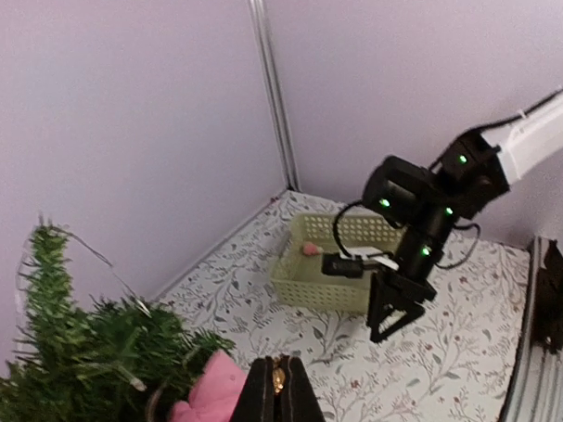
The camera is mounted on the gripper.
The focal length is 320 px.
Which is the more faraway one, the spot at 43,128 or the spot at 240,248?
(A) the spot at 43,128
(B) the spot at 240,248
(B)
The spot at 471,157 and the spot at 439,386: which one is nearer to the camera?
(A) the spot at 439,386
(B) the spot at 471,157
(B)
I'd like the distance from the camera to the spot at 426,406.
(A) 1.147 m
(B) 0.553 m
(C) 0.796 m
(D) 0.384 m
(D)
